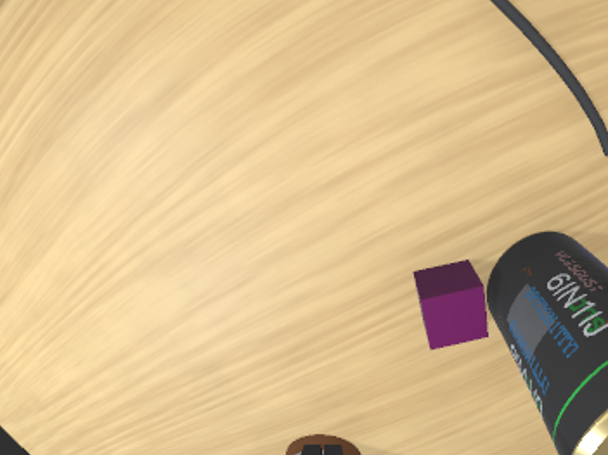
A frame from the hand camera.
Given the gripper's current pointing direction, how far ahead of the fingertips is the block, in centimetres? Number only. 7.8
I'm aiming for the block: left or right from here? right
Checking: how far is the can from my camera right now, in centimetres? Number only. 11.1
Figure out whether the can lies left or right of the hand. right
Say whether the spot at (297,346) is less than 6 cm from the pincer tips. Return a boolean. False
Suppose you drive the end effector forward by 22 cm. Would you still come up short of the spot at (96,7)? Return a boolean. False
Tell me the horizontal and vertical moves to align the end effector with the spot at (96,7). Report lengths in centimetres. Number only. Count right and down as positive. (-12.4, -16.6)
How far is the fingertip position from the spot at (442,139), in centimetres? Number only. 14.3
